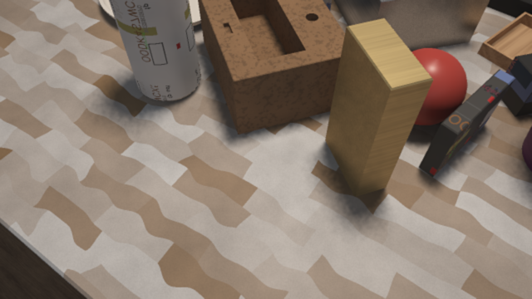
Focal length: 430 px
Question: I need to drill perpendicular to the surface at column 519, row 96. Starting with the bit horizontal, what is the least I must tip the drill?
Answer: 0°

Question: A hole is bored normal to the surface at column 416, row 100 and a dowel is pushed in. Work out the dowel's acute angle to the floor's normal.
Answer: 90°

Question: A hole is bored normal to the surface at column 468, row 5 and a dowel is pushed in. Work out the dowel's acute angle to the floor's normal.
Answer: 90°

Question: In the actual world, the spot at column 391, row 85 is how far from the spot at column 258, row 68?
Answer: 0.11 m

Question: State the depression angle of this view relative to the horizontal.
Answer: 54°

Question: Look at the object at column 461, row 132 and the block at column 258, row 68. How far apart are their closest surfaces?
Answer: 0.07 m

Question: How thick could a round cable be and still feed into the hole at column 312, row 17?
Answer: 0.01 m

